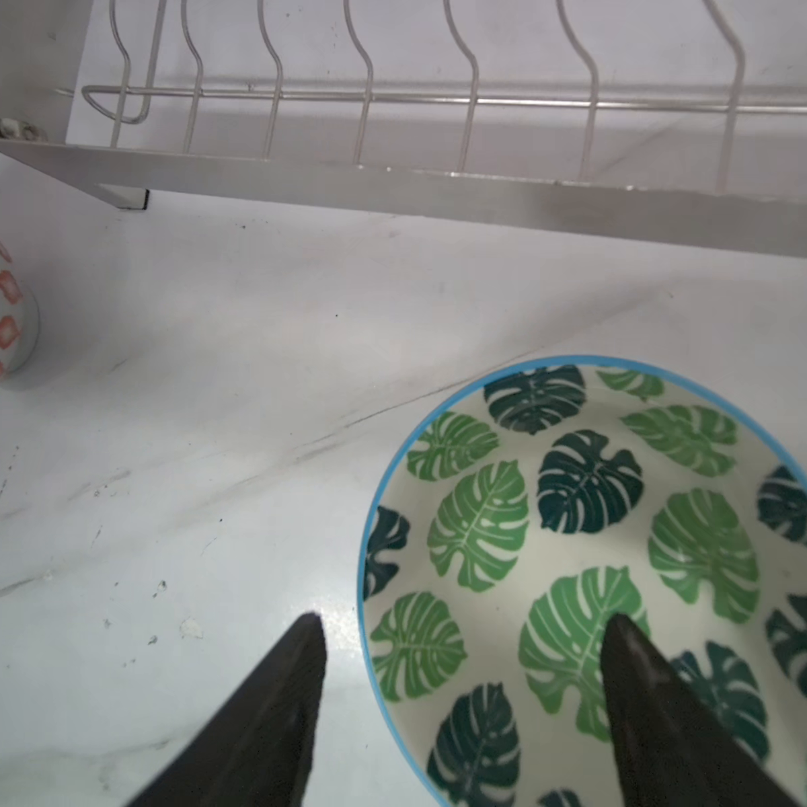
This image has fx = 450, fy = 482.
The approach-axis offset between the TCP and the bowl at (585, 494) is 0.06 meters.
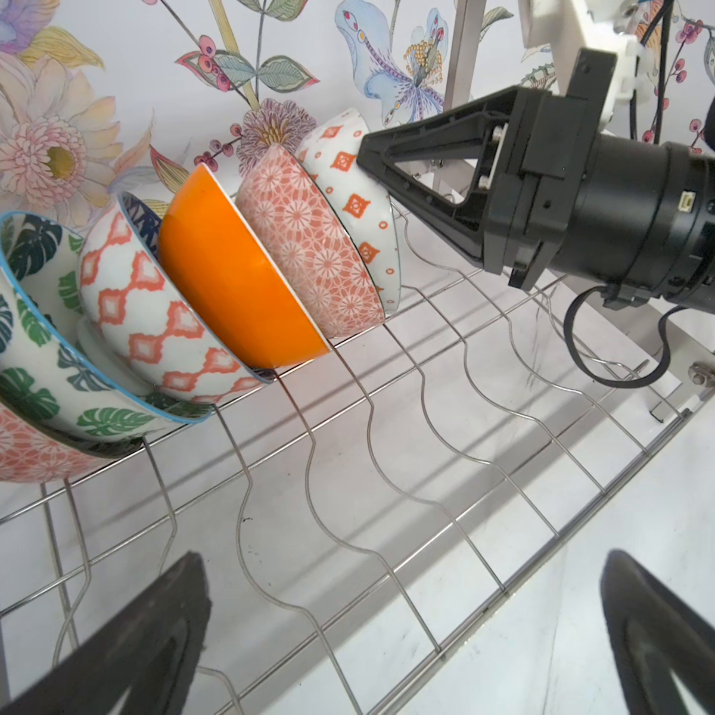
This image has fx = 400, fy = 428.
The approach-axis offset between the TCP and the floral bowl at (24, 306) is 0.08 meters.
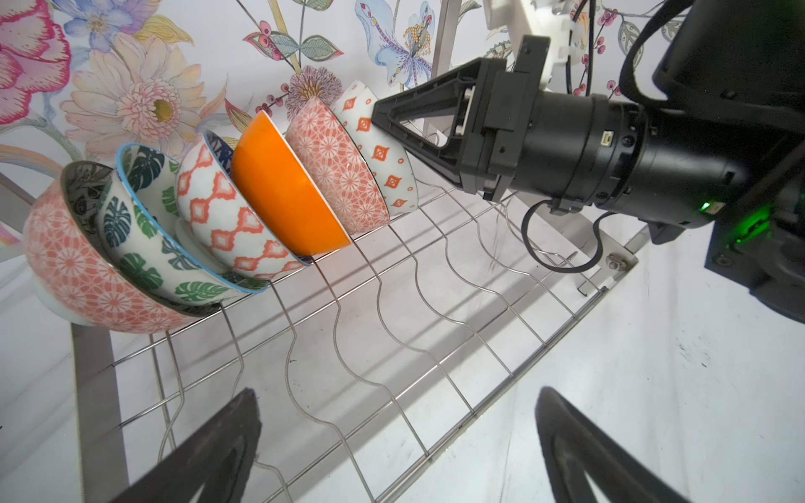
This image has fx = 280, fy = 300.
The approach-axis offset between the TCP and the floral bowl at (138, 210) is 0.08 meters.
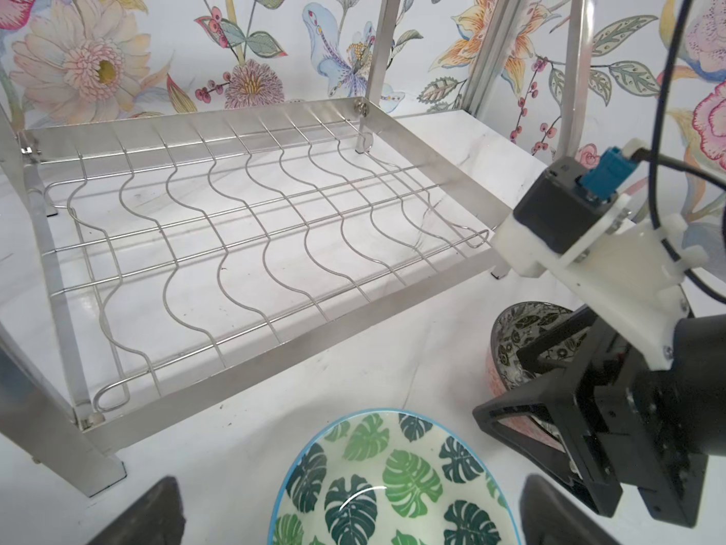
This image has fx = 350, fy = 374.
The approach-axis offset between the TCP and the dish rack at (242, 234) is 0.28 meters.
